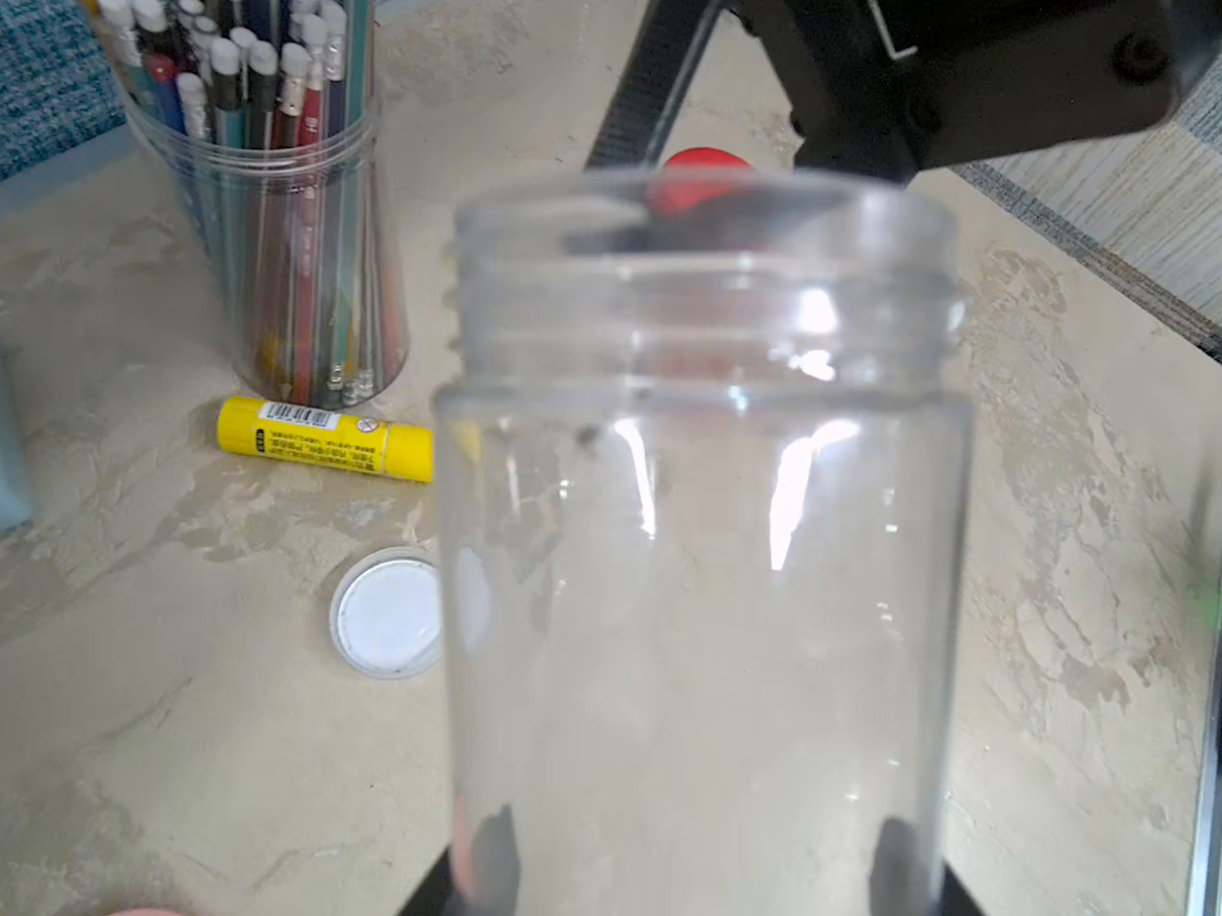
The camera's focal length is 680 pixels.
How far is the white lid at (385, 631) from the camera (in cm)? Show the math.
True span ~ 5.5 cm
Opposite edges: (385, 550), (385, 678)
Apparent span = 678 - 550 = 128 px
Distance = focal length * true span / apparent span = 680 * 5.5 / 128 = 29.2 cm
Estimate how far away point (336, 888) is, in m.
0.261
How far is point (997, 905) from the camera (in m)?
0.331
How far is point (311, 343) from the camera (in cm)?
30.2
